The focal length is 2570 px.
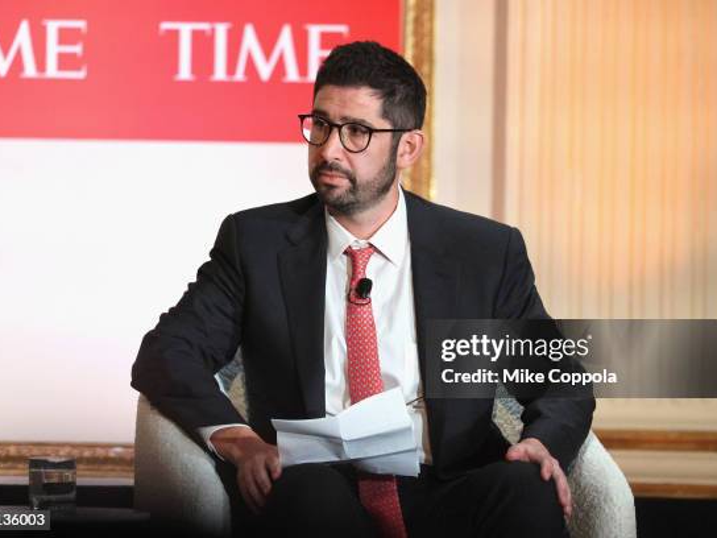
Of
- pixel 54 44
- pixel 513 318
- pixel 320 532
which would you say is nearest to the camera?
pixel 320 532

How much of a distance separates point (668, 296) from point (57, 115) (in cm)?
221

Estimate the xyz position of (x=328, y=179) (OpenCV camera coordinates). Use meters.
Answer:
(-0.06, -0.17, 5.00)

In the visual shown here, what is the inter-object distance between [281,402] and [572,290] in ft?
13.7

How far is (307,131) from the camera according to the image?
28.1 ft

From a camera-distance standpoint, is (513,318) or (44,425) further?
(44,425)

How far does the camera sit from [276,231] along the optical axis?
16.8 feet

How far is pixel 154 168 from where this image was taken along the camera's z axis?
8.87 metres

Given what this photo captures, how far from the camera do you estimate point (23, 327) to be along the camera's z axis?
8.86 meters

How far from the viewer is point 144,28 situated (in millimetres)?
8795

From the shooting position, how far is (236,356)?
199 inches

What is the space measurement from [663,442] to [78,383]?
6.66ft

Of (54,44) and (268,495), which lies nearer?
(268,495)

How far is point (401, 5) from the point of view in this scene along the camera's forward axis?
29.2 ft

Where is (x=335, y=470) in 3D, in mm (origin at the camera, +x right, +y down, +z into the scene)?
(-39, 342, 4367)

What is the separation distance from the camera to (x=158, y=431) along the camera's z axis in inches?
175

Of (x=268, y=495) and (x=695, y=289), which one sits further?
(x=695, y=289)

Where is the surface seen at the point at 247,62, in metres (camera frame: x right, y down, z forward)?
(-0.38, -0.71, 8.83)

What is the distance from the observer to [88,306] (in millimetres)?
8857

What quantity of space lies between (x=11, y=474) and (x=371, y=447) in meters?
4.57

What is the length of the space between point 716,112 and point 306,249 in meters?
4.08

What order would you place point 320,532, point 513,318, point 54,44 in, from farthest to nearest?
1. point 54,44
2. point 513,318
3. point 320,532

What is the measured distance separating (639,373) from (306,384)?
4.20 m
